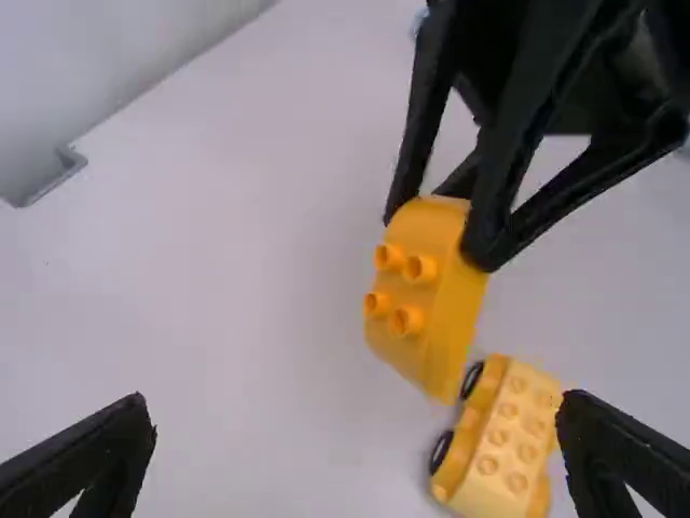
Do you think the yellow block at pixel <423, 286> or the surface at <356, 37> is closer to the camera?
The yellow block at pixel <423, 286>

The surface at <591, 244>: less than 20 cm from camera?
No

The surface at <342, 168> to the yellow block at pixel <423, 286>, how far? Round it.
26 cm

